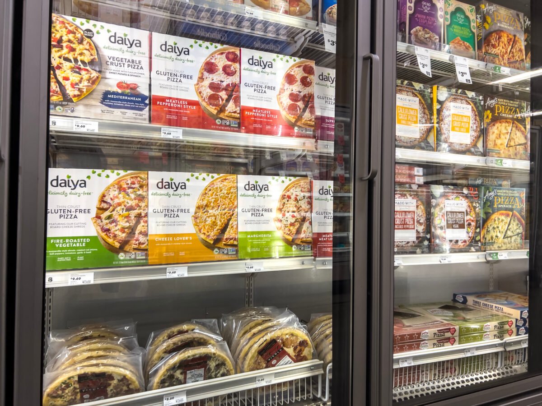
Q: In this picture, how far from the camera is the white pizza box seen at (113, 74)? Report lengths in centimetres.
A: ~108 centimetres
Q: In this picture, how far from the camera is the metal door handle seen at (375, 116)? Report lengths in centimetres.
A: ~108 centimetres
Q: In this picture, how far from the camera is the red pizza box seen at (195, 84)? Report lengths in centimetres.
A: ~116 centimetres
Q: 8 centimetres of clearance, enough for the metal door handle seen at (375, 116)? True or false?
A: true
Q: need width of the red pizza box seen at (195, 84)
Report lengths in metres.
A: ~0.31 metres
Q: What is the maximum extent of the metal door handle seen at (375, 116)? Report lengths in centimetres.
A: ~31 centimetres
